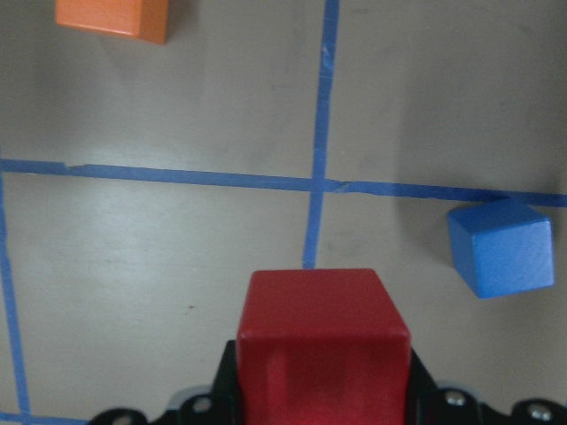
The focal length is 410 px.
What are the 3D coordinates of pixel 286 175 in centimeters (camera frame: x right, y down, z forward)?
(0.1, -2.7, 30.5)

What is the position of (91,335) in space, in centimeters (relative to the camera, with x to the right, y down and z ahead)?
(-16.5, 10.4, 35.0)

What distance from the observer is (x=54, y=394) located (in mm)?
368

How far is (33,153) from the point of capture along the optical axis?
30.7 cm

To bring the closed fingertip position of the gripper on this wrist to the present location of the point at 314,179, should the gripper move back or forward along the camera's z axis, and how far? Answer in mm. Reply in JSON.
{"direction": "forward", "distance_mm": 145}

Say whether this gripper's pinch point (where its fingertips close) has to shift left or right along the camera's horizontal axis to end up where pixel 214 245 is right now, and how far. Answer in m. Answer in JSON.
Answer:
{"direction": "left", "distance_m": 0.067}

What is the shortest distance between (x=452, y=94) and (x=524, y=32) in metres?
0.059

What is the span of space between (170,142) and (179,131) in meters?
0.010

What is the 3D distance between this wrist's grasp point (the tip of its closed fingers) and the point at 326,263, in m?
0.166

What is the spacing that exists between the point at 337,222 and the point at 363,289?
170mm

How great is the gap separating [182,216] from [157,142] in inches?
2.30

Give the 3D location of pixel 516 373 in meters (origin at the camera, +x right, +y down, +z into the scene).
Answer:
(0.196, 0.136, 0.346)

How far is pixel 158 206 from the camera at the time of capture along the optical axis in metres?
0.316

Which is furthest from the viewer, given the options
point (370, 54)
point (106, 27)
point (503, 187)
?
point (503, 187)

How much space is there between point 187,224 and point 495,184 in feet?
0.763

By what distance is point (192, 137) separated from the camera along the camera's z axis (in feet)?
0.984

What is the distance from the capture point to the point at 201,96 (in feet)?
0.957

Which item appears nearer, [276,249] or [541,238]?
[541,238]

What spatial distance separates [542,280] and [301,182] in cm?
17.3

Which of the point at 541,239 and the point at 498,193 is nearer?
the point at 541,239

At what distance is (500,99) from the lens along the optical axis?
0.285 metres

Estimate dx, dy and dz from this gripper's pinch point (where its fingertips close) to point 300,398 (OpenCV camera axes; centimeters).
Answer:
(-0.7, 0.0, -3.3)

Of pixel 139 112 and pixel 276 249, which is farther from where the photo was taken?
pixel 276 249

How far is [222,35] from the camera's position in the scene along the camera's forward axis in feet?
0.918

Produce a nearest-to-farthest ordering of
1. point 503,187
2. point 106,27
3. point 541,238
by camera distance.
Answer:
point 106,27, point 541,238, point 503,187

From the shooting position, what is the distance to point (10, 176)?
1.026 feet

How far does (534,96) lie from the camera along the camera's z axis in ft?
0.932
